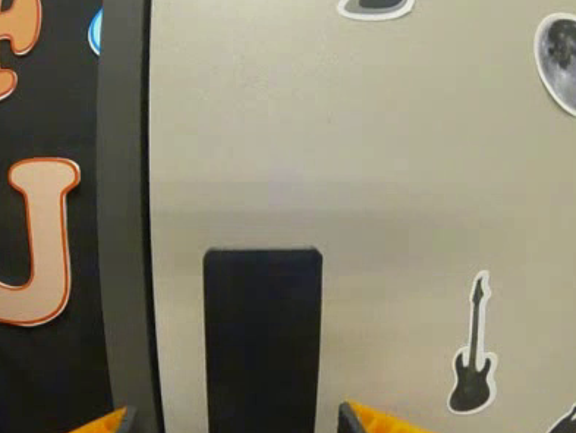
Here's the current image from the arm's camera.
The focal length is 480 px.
Looking through the camera, the spot at (427, 12) is about 6.0 inches away.
In this image, the depth of the spot at (63, 286) is roughly 25.7 inches.
The photo places the spot at (499, 358) at a depth of 6.5 inches.
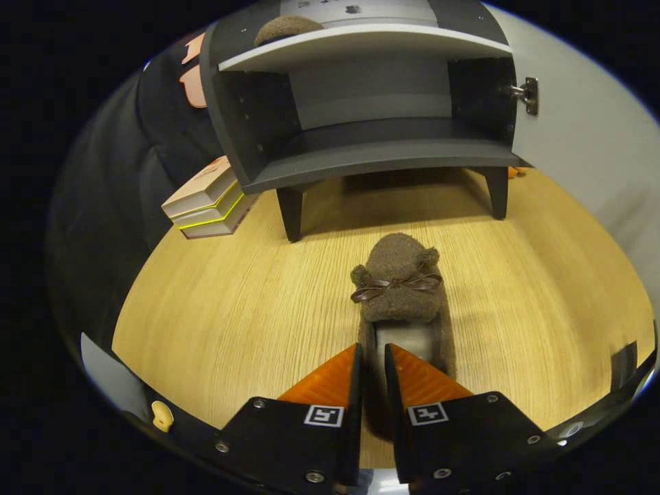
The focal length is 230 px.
Looking through the camera, the spot at (477, 193) is about 11.7 inches away.
In this image, the depth of the dark shoe cabinet @ (369, 155) is roughly 9.0 inches.
The photo places the wooden floor @ (232, 295) at a depth of 10.8 inches.
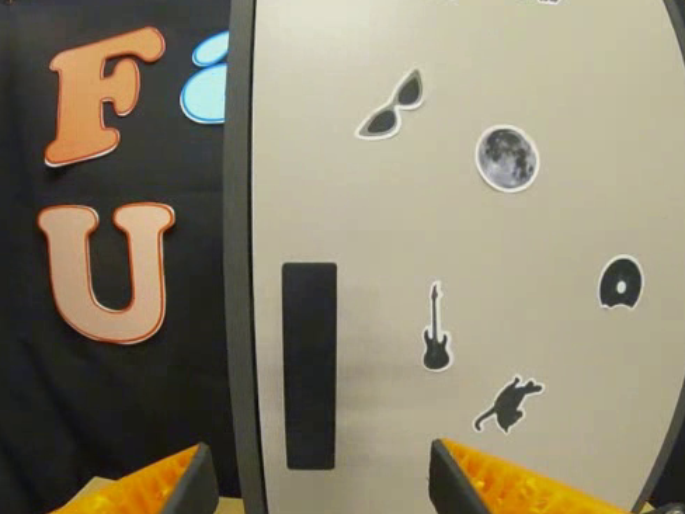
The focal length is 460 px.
Looking through the camera, the dark vertical handle @ (310, 365) is about 10.0 inches away.
In this image, the depth of the shoe cabinet @ (484, 228) is roughly 11.0 inches.
The photo places the spot at (601, 221) at a depth of 11.2 inches.
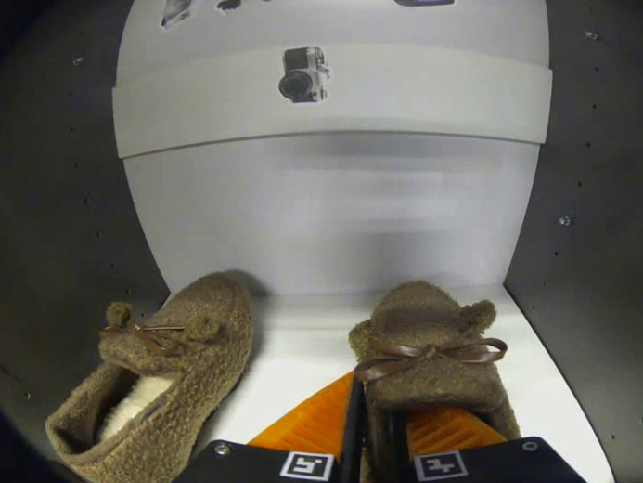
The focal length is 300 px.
Looking through the camera, the white back panel @ (332, 208) is about 9.4 inches away.
In this image, the depth of the spot at (121, 255) is roughly 8.9 inches.
The photo places the white cabinet shelf @ (294, 348) at a depth of 9.2 inches.
